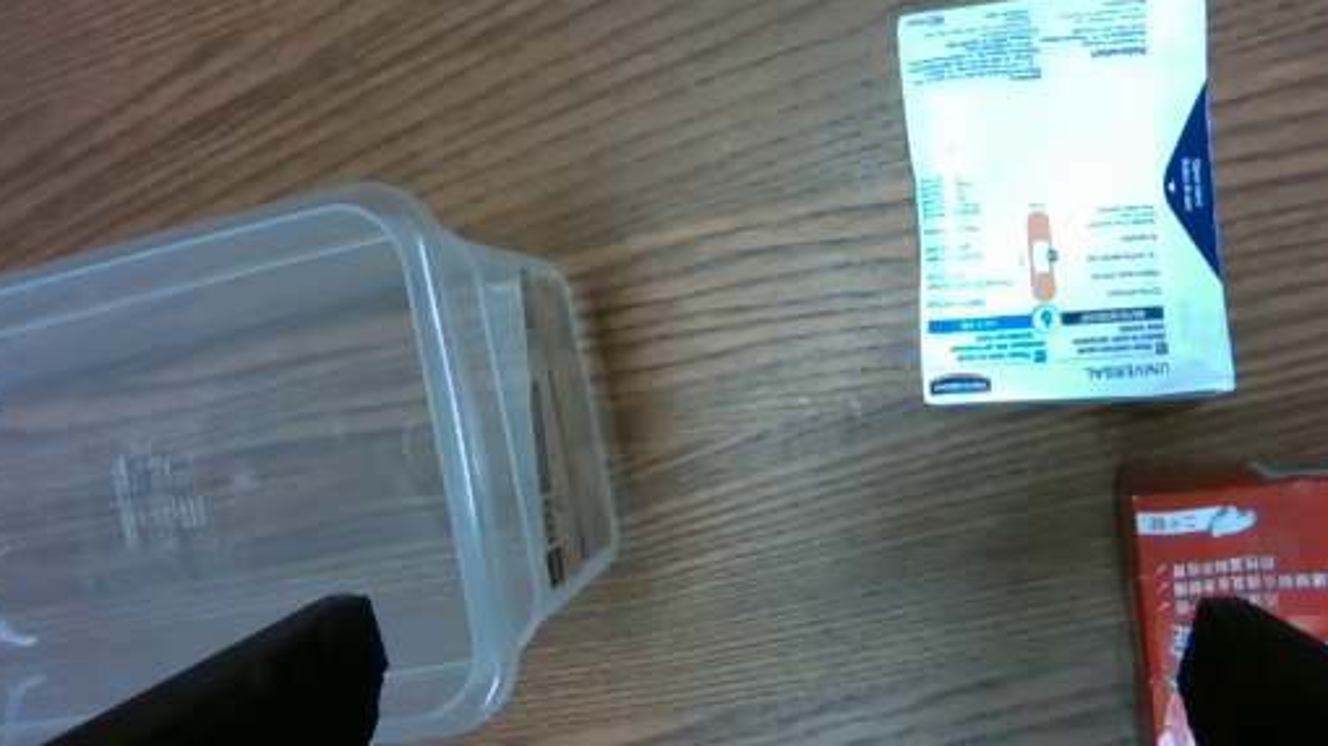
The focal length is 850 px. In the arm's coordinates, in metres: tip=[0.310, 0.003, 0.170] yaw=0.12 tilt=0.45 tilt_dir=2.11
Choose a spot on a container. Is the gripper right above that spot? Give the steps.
Container: pixel (270, 405)
Going straight down, the gripper lands at: (881, 431)
Error right in the picture ≈ -0.235 m
Error up in the picture ≈ 0.001 m
Picture right, in the arm's axes = (cos(yaw), sin(yaw)) = (cos(0.12), sin(0.12)) = (0.993, 0.120)
Picture up, in the arm's axes = (-sin(yaw), cos(yaw)) = (-0.120, 0.993)
Move = error right * picture right + error up * picture up = -0.235 * (0.993, 0.120) + 0.001 * (-0.120, 0.993) = (-0.233, -0.027) m
New position = tip + move = (0.310, 0.003) + (-0.233, -0.027) = (0.077, -0.024) m
Length of the move = sqrt((-0.233)^2 + (-0.027)^2) = 0.235 m
Lined up (within 0.02 m)? 0.235 >= 0.02, so no
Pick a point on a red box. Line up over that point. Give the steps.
Red box: pixel (1284, 533)
Going straight down, the gripper lands at: (881, 431)
Error right in the picture ≈ 0.107 m
Error up in the picture ≈ -0.020 m
Picture right, in the arm's axes = (cos(yaw), sin(yaw)) = (cos(0.12), sin(0.12)) = (0.993, 0.120)
Picture up, in the arm's axes = (-sin(yaw), cos(yaw)) = (-0.120, 0.993)
Move = error right * picture right + error up * picture up = 0.107 * (0.993, 0.120) + (-0.020) * (-0.120, 0.993) = (0.109, -0.007) m
New position = tip + move = (0.310, 0.003) + (0.109, -0.007) = (0.419, -0.004) m
Length of the move = sqrt(0.109^2 + (-0.007)^2) = 0.109 m
Already lined up (within 0.02 m)? 0.109 >= 0.02, so no
